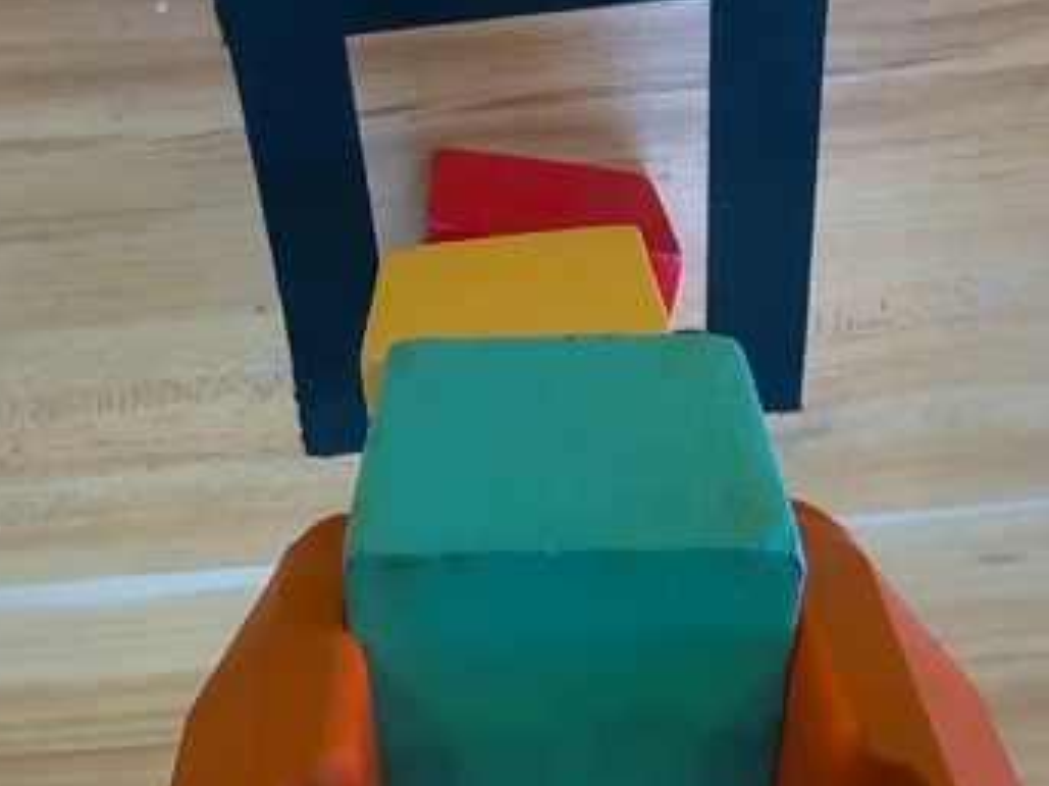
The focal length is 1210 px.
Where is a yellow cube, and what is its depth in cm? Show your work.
Pixel: (582, 279)
Edge pixels: (368, 334), (646, 261)
Apparent size = sqrt((646 - 368)**2 + (334 - 261)**2) = 287 px
True size ~ 4.0 cm
Depth = focal length * true size / apparent size = 1210 * 4.0 / 287 = 16.9 cm
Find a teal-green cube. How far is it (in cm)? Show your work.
Pixel: (573, 545)
Edge pixels: (350, 600), (799, 588)
Apparent size = sqrt((799 - 350)**2 + (600 - 588)**2) = 449 px
True size ~ 4.1 cm
Depth = focal length * true size / apparent size = 1210 * 4.1 / 449 = 11.0 cm
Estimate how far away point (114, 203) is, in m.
0.220
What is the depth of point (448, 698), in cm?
11.7
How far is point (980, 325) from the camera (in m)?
0.237
